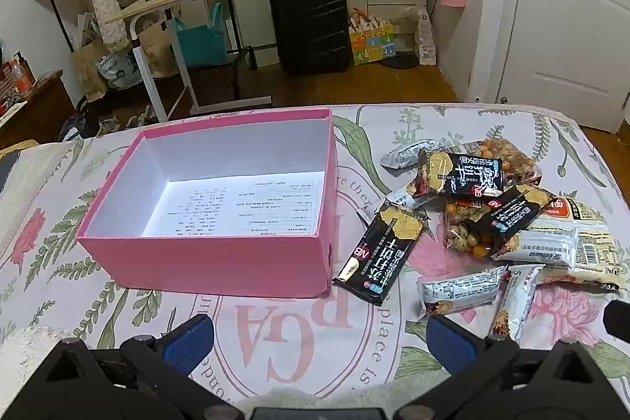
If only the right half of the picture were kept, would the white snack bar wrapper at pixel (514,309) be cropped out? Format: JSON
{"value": "no"}
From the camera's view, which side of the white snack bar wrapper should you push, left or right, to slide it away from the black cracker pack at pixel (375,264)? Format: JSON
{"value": "left"}
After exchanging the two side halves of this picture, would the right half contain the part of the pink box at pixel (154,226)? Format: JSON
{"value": "yes"}
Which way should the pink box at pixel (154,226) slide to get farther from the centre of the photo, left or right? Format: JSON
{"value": "left"}
